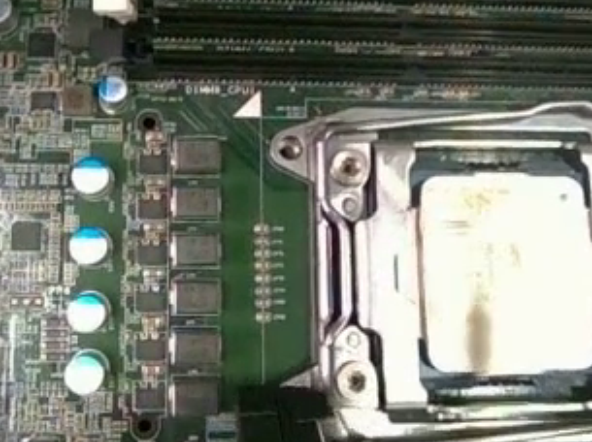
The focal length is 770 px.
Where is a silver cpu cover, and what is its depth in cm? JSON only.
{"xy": [497, 303], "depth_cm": 16.8}
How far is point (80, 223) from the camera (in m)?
0.171
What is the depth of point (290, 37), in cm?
18.2
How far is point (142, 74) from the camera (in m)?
0.173
